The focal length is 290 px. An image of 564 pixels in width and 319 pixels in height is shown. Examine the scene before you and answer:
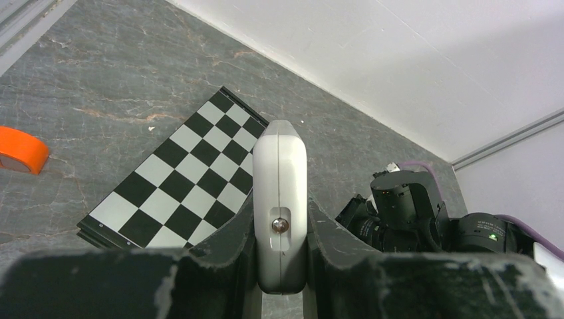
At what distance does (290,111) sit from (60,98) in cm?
40.9

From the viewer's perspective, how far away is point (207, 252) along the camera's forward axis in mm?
74

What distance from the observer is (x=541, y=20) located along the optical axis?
24.34 inches

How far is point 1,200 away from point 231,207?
0.830 feet

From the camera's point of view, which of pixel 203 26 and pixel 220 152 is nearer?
pixel 220 152

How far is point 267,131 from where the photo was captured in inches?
3.90

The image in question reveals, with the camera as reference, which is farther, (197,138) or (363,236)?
(197,138)

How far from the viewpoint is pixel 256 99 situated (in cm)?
60.4

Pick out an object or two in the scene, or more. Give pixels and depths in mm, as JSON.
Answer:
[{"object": "orange tape roll", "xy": [20, 150], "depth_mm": 309}, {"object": "white remote control", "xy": [280, 166], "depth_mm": 85}]

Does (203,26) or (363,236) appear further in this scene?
(203,26)

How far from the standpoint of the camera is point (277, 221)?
0.088 m

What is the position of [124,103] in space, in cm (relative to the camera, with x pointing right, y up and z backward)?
(-24.8, 8.8, -43.8)

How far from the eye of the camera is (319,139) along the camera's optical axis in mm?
654

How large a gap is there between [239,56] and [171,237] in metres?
0.439

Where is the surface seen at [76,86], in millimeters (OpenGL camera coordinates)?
(-303, 106, -409)

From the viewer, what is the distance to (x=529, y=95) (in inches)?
30.45

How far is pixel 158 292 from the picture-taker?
3.6 centimetres

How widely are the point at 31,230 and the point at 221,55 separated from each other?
44.7 centimetres
